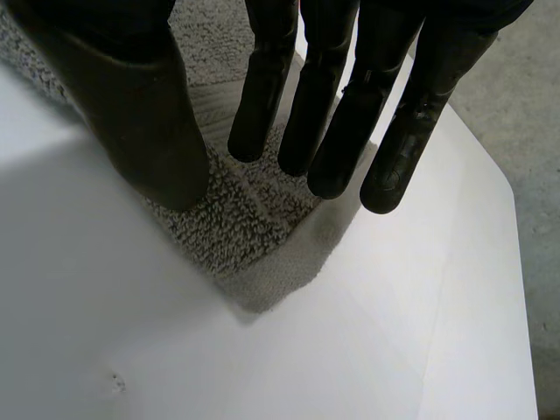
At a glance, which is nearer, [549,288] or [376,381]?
[376,381]

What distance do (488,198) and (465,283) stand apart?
214 millimetres

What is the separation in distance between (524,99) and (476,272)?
1.260 feet

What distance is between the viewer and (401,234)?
25.9cm

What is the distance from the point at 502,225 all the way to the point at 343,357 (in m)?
0.376

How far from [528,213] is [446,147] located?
30.7cm

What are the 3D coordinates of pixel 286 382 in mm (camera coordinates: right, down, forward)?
(4, 78, 153)

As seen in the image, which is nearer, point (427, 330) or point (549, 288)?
point (427, 330)

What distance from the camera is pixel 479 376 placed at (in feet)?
0.843

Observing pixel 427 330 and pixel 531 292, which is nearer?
pixel 427 330

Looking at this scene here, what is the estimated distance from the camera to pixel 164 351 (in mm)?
127

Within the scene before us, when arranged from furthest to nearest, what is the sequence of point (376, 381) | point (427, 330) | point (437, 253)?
point (437, 253) > point (427, 330) > point (376, 381)

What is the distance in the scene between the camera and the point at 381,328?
205mm

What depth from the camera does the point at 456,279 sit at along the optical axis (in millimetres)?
289

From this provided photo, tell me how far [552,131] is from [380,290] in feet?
1.732

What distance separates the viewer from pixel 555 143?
551mm

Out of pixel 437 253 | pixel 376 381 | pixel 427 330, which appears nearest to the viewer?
pixel 376 381

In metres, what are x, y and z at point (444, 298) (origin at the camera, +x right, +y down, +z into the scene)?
(0.130, 0.071, 0.265)

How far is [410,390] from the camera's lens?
20.3 centimetres

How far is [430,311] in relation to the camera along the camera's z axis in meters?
0.246

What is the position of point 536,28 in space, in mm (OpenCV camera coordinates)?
(382, -263, 502)

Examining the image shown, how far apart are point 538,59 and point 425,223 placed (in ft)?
1.384

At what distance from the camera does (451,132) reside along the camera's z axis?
49.6 cm
